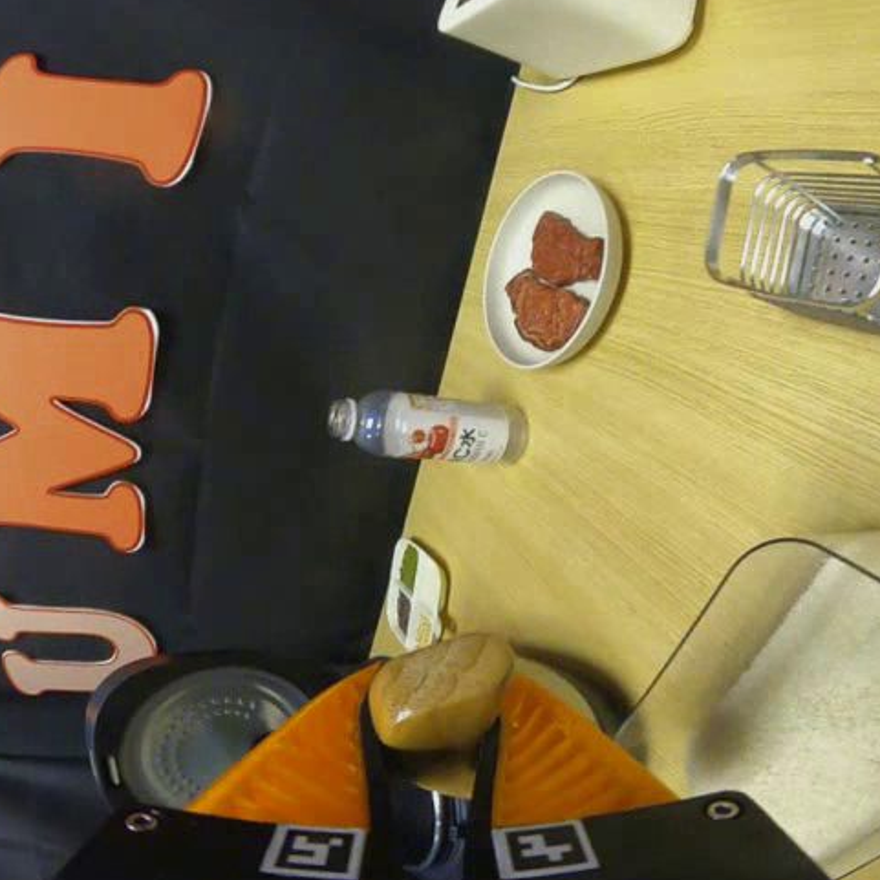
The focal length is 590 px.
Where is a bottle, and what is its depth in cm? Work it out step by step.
Position in the image: (432, 429)
Edges: (327, 420), (524, 434)
Size in pixels = √((524 - 327)² + (434 - 420)²) = 197 px
Physical size ≈ 18.6 cm
Distance = focal length · physical size / size in pixels = 590 · 18.6 / 197 = 55.7 cm
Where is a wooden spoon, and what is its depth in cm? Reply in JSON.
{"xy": [440, 692], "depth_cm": 10.6}
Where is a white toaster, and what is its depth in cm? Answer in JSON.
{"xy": [573, 2], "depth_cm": 32.8}
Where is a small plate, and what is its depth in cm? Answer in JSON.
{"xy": [549, 271], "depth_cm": 52.5}
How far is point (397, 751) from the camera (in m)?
0.103
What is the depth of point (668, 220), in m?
0.395
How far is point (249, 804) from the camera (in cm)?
7.7
